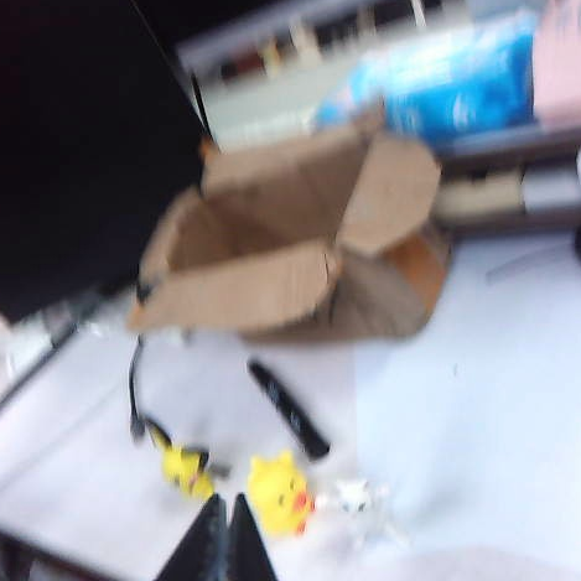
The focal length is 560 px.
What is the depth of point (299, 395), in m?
0.480
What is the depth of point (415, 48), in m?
0.554
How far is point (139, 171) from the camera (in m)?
0.640
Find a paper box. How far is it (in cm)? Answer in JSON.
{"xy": [325, 209], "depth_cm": 50.2}
